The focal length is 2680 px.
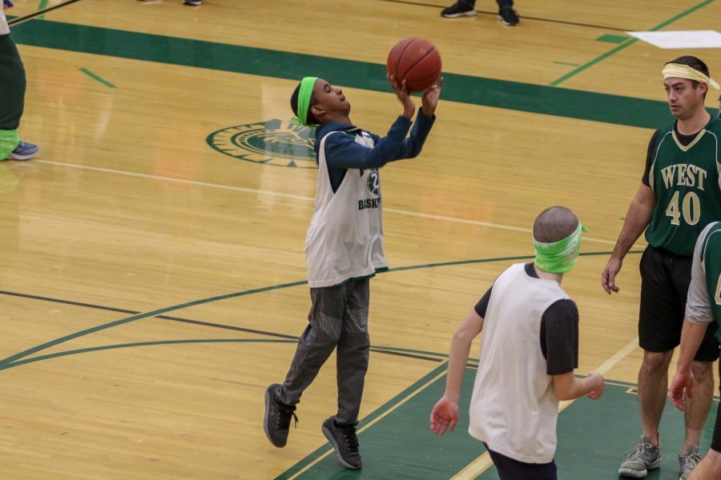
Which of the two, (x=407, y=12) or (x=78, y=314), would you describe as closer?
(x=78, y=314)

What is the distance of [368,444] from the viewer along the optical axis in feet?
39.9

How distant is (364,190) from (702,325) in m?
1.86

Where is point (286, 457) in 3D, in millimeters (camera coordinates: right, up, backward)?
(-329, -965, -11883)

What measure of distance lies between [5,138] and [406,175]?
3147 mm

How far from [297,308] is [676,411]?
2974 millimetres

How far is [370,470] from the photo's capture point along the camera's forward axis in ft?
38.2

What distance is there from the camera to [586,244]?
60.7ft

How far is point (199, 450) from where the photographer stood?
11859 millimetres

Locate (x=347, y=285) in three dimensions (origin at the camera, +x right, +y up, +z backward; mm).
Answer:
(-56, -192, -11352)

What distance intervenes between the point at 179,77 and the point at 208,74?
0.37 meters

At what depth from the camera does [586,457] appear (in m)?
12.1

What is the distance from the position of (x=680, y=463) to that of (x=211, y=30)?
1763 centimetres

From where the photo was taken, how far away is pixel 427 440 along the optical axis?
1227 centimetres

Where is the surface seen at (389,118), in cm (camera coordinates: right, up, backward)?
(26, 108, -2366)

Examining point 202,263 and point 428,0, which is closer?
point 202,263

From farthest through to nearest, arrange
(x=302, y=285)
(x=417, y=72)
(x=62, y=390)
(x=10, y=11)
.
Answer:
1. (x=10, y=11)
2. (x=302, y=285)
3. (x=62, y=390)
4. (x=417, y=72)

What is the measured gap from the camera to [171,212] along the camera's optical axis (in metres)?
18.6

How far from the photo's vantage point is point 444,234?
1853 cm

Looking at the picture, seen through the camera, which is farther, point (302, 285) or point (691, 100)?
point (302, 285)

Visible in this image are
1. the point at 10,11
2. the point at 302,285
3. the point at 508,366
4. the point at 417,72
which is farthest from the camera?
the point at 10,11

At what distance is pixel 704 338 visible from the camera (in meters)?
11.5

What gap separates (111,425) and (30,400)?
0.58 metres
